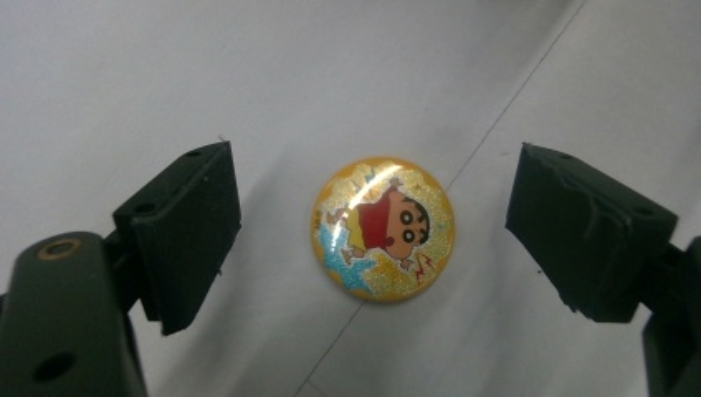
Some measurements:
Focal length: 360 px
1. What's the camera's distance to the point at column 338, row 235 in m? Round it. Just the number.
0.11
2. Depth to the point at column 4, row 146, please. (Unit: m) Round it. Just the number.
0.12
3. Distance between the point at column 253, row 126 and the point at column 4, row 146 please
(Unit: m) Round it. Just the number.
0.08
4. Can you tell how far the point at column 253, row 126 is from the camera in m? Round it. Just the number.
0.12
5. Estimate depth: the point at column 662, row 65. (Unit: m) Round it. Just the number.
0.12
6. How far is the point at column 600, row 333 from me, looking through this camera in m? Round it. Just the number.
0.11
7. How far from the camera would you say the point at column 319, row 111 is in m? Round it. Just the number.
0.12
